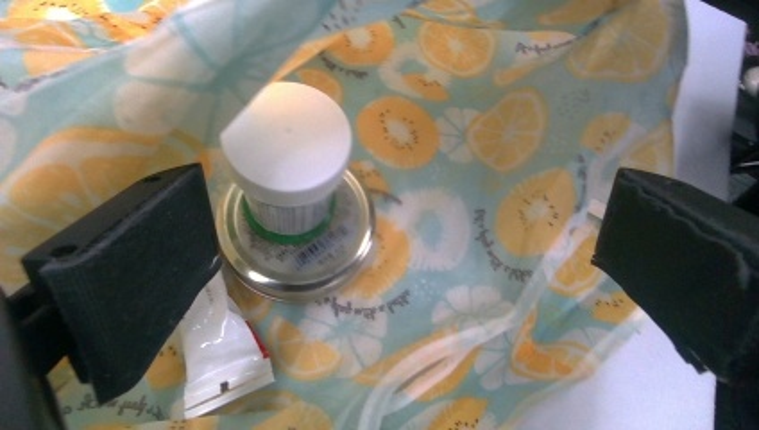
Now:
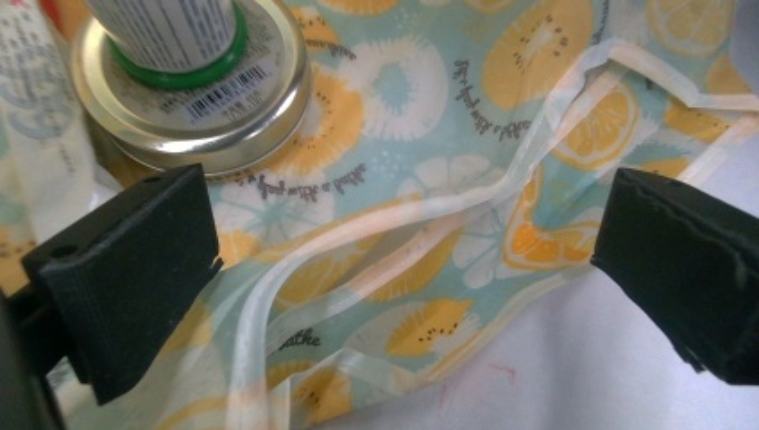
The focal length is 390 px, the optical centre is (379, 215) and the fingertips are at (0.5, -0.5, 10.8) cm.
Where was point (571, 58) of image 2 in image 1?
[561, 228]
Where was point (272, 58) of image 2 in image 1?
[353, 218]
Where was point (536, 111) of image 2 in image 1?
[536, 265]
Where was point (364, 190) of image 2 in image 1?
[409, 310]
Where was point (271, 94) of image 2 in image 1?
[352, 246]
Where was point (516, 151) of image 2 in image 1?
[522, 291]
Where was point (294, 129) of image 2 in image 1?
[362, 266]
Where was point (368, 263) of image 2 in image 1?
[418, 374]
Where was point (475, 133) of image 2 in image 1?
[489, 268]
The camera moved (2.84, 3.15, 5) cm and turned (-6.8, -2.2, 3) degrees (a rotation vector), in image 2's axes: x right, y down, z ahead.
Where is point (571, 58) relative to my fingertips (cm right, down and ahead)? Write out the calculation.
Match in image 1: (561, 228)
Lens distortion: small
Without the rotation = (561, 228) rotated by (6.8, 2.2, -3) degrees = (580, 171)
Disparity in y = 171 - 58 = 113 px
Pixels from centre = 171 - 215 = -44 px
Depth = (focal length * move down - pixels from centre * move ahead) / disparity = (390 * 3.15 - (-44) * 5) / 113 = (1228.5 - (-220)) / 113 = 1448.5 / 113 = 12.8 cm
Right of the camera = (x - centre x) * depth / focal length = (571 - 379) * 12.8 / 390 = 6.3 cm
Down from the camera = (y - centre y) * depth / focal length = (58 - 215) * 12.8 / 390 = -5.2 cm
From the fingertips = (right, down, depth) - fingertips = (6.3, -5.2, 12.8) - (0.5, -0.5, 10.8) = (5.8, -4.7, 2.0) cm
Between the fingers? no
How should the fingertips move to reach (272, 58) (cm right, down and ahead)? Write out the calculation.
Match in image 1: (353, 218)
Lens distortion: small
Without the rotation = (353, 218) rotated by (6.8, 2.2, -3) degrees = (367, 173)
Disparity in y = 173 - 58 = 115 px
Pixels from centre = 173 - 215 = -42 px
Depth = (focal length * move down - pixels from centre * move ahead) / disparity = (390 * 3.15 - (-42) * 5) / 115 = (1228.5 - (-210)) / 115 = 1438.5 / 115 = 12.5 cm
Right of the camera = (x - centre x) * depth / focal length = (272 - 379) * 12.5 / 390 = -3.4 cm
Down from the camera = (y - centre y) * depth / focal length = (58 - 215) * 12.5 / 390 = -5.0 cm
From the fingertips = (right, down, depth) - fingertips = (-3.4, -5.0, 12.5) - (0.5, -0.5, 10.8) = (-3.9, -4.5, 1.7) cm
Between the fingers? no
